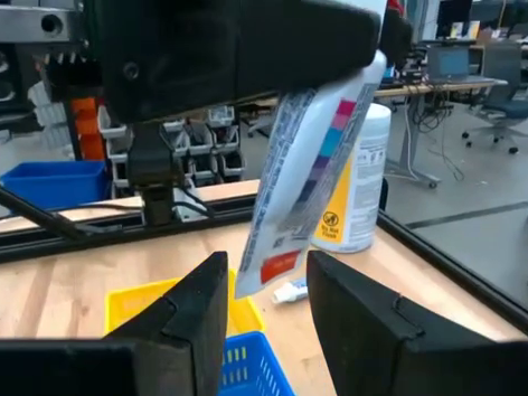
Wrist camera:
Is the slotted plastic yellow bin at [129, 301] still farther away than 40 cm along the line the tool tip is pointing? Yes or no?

No

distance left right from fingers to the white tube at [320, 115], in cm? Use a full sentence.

The side-to-side move that centers the gripper on the white tube at [320, 115] is 1.2 cm right.

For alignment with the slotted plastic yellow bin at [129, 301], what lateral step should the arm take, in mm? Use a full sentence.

Centering the tool tip on the slotted plastic yellow bin at [129, 301] calls for a sideways translation of 127 mm left.

